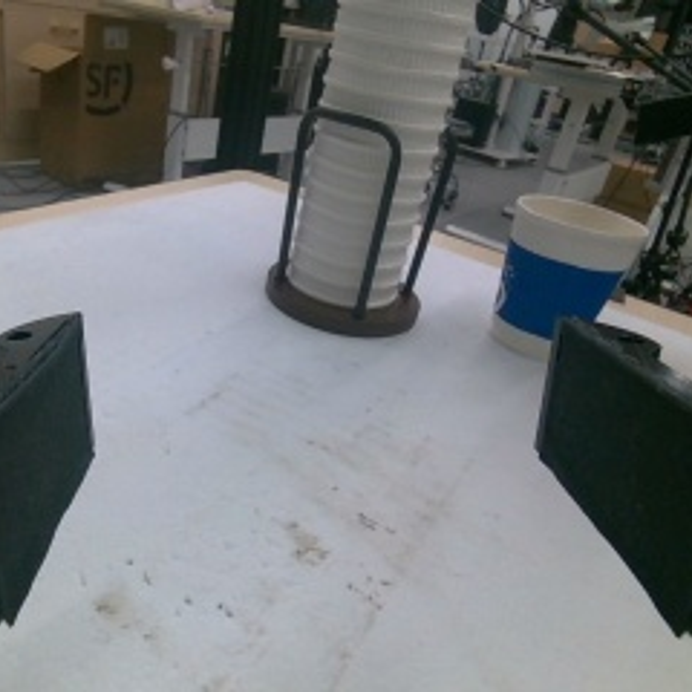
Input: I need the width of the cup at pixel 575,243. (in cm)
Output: 6.5
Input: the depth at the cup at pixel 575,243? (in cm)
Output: 36.6
